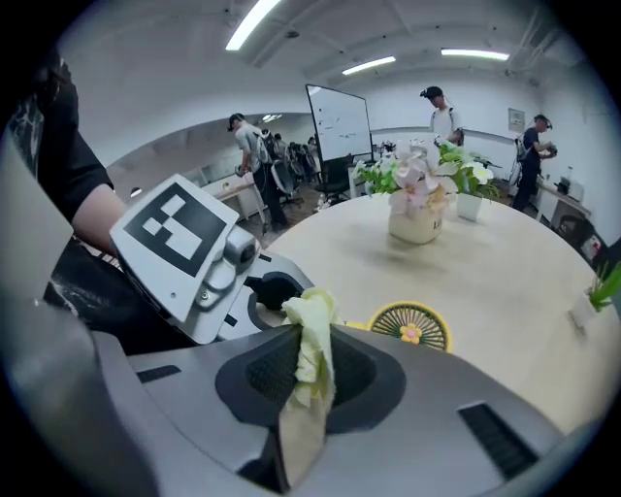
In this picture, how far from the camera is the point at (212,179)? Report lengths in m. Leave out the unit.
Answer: 3.479
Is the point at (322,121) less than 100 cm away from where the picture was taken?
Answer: No
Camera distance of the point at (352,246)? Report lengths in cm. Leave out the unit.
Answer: 30.6
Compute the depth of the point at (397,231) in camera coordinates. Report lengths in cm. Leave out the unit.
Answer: 28.4
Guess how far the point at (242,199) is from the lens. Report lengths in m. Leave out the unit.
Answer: 2.868
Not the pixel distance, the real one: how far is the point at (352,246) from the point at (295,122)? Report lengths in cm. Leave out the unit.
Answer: 561.2
